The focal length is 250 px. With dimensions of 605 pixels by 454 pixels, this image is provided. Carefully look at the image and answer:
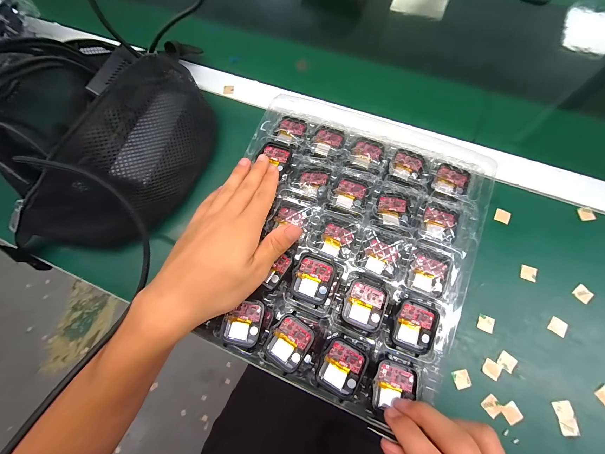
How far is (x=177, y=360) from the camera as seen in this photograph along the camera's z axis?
884 millimetres

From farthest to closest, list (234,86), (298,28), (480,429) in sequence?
(298,28), (234,86), (480,429)

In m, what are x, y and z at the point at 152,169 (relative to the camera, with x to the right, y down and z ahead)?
(-0.163, -0.063, 0.277)

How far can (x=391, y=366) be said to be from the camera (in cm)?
22.6

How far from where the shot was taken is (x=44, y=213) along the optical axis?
0.912 feet

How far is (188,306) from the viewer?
0.641ft

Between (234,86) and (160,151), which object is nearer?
(160,151)

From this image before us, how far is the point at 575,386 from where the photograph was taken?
0.243 meters

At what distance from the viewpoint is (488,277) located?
0.279 m

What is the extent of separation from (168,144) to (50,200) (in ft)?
0.433

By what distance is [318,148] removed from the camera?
303mm

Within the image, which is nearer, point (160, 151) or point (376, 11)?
point (160, 151)

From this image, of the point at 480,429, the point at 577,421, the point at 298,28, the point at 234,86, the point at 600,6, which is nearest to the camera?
the point at 480,429

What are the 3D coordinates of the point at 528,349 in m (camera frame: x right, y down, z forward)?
(0.227, 0.123, 0.255)

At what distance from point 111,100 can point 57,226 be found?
0.155 meters

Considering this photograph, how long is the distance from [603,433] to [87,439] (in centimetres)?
46.0

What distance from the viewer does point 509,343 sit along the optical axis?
25.7 centimetres

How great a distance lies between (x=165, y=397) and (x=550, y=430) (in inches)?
40.09

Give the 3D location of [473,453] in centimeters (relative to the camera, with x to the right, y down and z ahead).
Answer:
(11.1, 14.8, 16.6)

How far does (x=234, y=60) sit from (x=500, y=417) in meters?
0.546

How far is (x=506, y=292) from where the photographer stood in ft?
0.897

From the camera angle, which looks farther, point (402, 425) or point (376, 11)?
point (376, 11)

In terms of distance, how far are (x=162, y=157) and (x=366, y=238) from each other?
241mm
